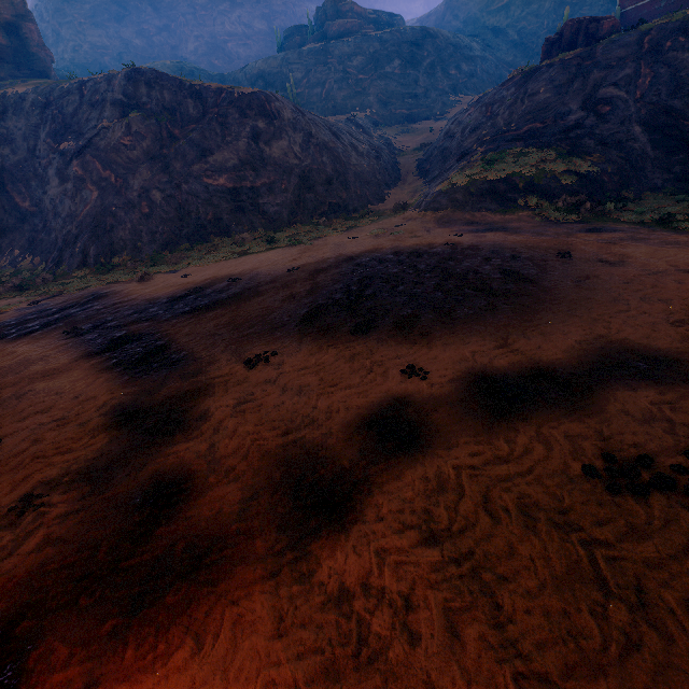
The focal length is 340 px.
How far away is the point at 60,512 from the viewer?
190 inches

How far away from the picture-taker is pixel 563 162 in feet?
60.3

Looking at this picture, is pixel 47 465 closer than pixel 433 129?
Yes

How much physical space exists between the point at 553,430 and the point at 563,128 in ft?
75.6

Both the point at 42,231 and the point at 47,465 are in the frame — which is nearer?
the point at 47,465

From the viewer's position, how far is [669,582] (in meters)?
3.04

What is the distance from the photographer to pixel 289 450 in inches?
205

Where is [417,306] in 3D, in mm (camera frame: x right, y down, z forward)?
(1982, -1043, 9398)

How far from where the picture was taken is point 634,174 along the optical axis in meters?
17.2

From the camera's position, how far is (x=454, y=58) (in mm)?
49938

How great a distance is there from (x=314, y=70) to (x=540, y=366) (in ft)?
202

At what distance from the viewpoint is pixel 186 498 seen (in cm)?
473

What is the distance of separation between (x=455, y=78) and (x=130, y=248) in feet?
169

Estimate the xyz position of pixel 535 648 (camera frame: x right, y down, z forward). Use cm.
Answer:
(152, 242, 274)

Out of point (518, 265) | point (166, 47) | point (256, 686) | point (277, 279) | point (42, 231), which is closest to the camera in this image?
point (256, 686)

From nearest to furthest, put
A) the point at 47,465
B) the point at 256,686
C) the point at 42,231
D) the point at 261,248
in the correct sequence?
the point at 256,686, the point at 47,465, the point at 261,248, the point at 42,231

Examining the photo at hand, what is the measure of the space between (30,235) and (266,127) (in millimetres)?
19132

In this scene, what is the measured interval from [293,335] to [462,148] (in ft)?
79.4

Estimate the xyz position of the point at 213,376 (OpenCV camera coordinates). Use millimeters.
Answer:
(-2892, 702, 7617)

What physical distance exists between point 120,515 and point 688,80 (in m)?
29.6

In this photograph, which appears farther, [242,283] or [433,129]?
[433,129]

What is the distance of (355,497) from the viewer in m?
4.19

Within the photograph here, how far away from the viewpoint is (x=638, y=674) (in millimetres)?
2586
